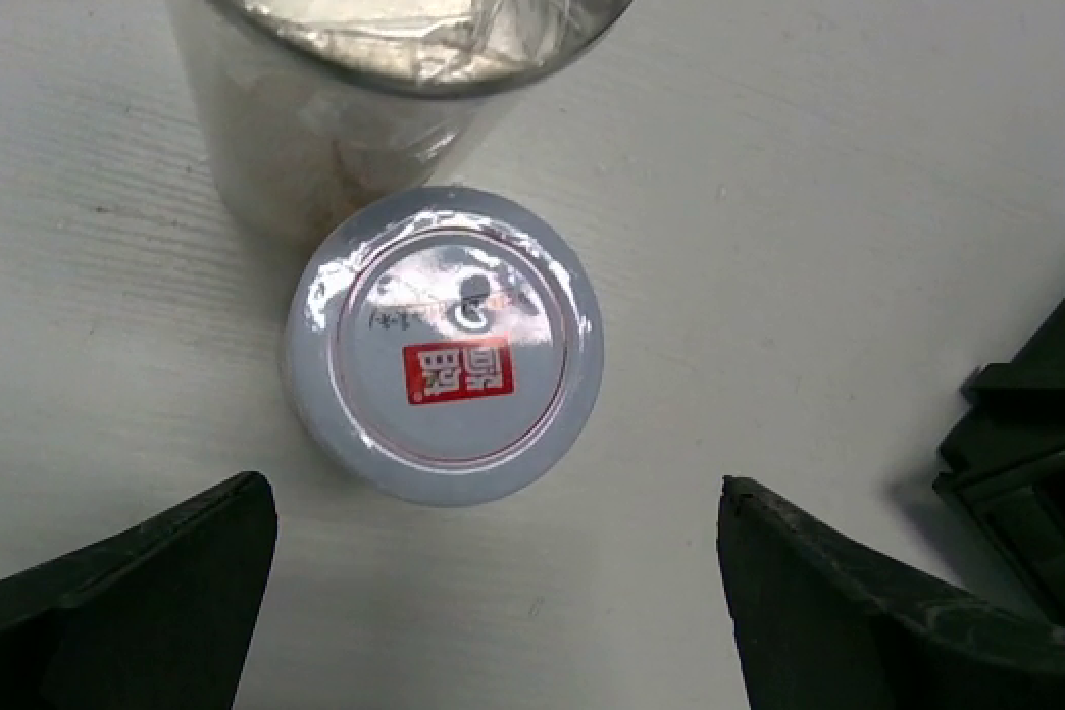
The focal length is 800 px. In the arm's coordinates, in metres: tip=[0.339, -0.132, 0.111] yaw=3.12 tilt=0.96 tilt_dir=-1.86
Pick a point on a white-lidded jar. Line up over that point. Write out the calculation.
White-lidded jar: pixel (443, 345)
Spot straight below the gripper: (485, 491)
Error right in the picture ≈ -0.009 m
Error up in the picture ≈ 0.027 m
Picture right, in the arm's axes = (cos(yaw), sin(yaw)) = (cos(3.12), sin(3.12)) = (-1.000, 0.022)
Picture up, in the arm's axes = (-sin(yaw), cos(yaw)) = (-0.022, -1.000)
Move = error right × picture right + error up × picture up = -0.009 × (-1.000, 0.022) + 0.027 × (-0.022, -1.000) = (0.008, -0.027) m
Target = tip + move = (0.339, -0.132) + (0.008, -0.027) = (0.347, -0.159) m
Distance to move = √(0.008² + (-0.027)²) = 0.028 m
Lined up before moving (within 0.02 m)? 0.028 ≥ 0.02, so no
